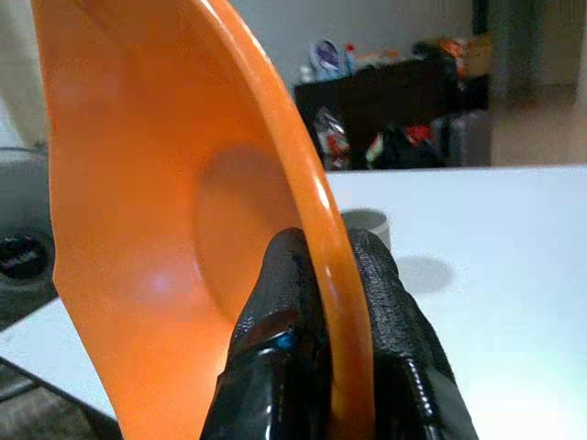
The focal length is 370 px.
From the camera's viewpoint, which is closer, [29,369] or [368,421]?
[368,421]

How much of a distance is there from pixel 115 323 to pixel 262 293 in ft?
0.486

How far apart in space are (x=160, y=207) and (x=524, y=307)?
37.2 cm

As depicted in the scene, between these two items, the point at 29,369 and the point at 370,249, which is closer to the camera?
the point at 370,249

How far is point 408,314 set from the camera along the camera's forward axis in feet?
0.206

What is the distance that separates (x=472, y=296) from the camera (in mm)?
406

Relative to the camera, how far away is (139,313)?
0.605 feet

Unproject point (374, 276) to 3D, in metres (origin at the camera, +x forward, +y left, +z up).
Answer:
(0.069, -0.015, -0.011)

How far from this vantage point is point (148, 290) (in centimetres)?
18.6

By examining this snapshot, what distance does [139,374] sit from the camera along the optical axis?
17.5 cm

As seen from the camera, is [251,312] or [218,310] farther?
[218,310]

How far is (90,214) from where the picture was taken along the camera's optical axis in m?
0.182

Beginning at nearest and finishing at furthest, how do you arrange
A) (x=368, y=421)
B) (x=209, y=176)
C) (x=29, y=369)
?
1. (x=368, y=421)
2. (x=209, y=176)
3. (x=29, y=369)

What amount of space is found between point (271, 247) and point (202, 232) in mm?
97

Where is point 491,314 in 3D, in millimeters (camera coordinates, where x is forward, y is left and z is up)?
(375, -203, -100)

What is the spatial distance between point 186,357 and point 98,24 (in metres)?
0.141

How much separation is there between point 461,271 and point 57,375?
19.12 inches

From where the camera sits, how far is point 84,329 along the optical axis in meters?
0.184

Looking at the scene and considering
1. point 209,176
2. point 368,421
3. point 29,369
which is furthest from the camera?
point 29,369

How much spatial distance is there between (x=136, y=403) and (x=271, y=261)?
138 mm

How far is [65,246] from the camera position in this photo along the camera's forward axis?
0.186m

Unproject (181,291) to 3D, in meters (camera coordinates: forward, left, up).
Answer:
(0.182, 0.054, -0.037)

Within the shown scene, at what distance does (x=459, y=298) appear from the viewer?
407 millimetres
